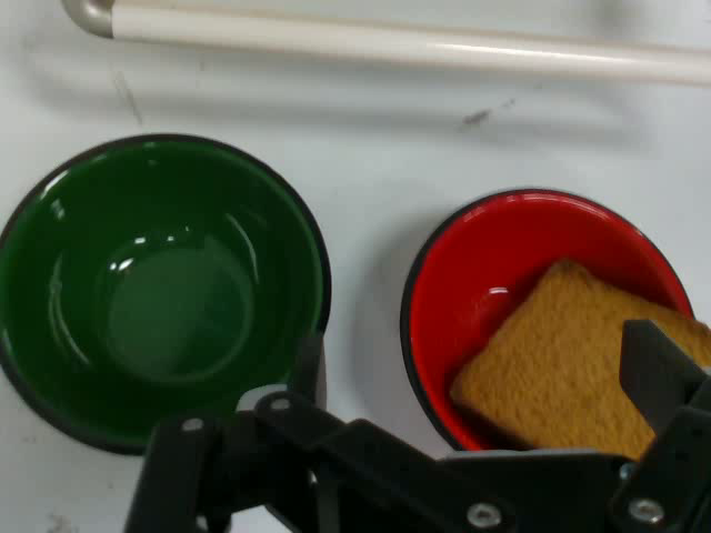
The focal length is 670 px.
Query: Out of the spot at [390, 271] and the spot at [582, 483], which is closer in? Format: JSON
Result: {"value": "spot at [582, 483]"}
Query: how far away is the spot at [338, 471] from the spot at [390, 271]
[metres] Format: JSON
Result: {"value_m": 0.252}
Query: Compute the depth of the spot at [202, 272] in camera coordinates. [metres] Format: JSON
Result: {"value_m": 0.348}
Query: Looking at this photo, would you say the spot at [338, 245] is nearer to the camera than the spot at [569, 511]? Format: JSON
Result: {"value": false}
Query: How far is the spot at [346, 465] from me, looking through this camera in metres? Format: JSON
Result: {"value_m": 0.108}
